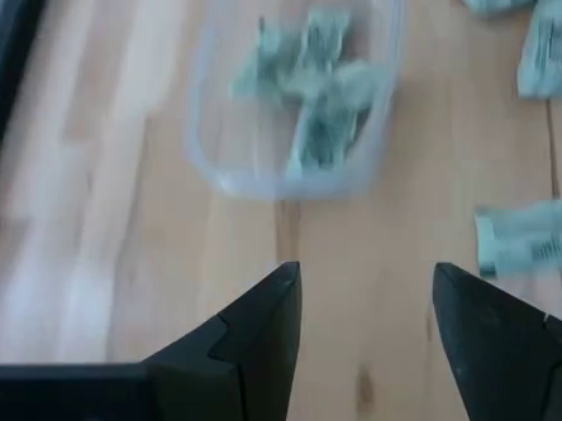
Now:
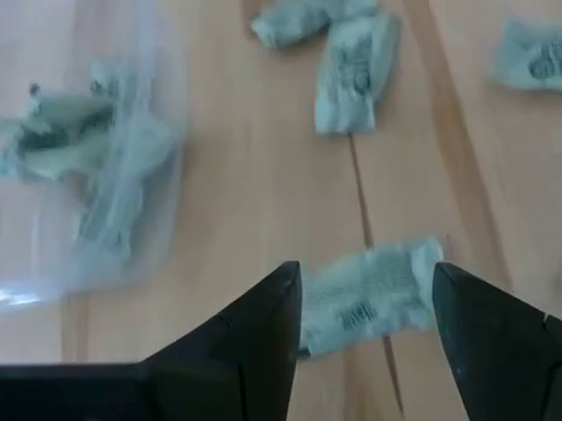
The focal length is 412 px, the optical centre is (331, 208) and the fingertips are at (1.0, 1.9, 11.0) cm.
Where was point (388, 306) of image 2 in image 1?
out of view
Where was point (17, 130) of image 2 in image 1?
[257, 58]
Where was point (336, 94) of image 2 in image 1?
[542, 63]
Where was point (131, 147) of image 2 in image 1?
[345, 87]
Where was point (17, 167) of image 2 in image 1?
[256, 87]
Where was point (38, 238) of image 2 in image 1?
[257, 149]
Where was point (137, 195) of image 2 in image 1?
[350, 127]
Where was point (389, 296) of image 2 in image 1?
out of view
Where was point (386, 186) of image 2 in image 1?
out of view
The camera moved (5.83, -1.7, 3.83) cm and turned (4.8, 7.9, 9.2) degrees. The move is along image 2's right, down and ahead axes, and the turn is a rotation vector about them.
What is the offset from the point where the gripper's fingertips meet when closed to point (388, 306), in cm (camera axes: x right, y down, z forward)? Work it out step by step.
Match in image 1: out of view, so can't triangulate
Estimated depth ≈ 13.8 cm
Right of the camera = (x - centre x) · depth / focal length = (388 - 331) · 13.8 / 412 = 1.9 cm
Down from the camera = (y - centre y) · depth / focal length = (306 - 208) · 13.8 / 412 = 3.3 cm
Offset = (right, down, depth) - fingertips = (1.9, 3.3, 13.8) - (1.0, 1.9, 11.0) = (0.9, 1.4, 2.8) cm
Would closing now pinch that exact spot? no
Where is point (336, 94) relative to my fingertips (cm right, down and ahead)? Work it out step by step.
Match in image 1: (542, 63)
Lens distortion: small
With the camera's turn undone = (542, 63) rotated by (-4.8, -7.9, -9.2) degrees = (450, 83)
Disparity in x = 450 - 336 = 114 px
Pixels from centre = 450 - 331 = 119 px
Depth = (focal length · move right - pixels from centre · move ahead) / disparity = (412 · 5.83 - 119 · 3.83) / 114 = (2401.96 - 455.77) / 114 = 1946.19 / 114 = 17.1 cm
Right of the camera = (x - centre x) · depth / focal length = (336 - 331) · 17.1 / 412 = 0.2 cm
Down from the camera = (y - centre y) · depth / focal length = (94 - 208) · 17.1 / 412 = -4.7 cm
Offset = (right, down, depth) - fingertips = (0.2, -4.7, 17.1) - (1.0, 1.9, 11.0) = (-0.8, -6.6, 6.1) cm
Would closing now pinch that exact spot? no
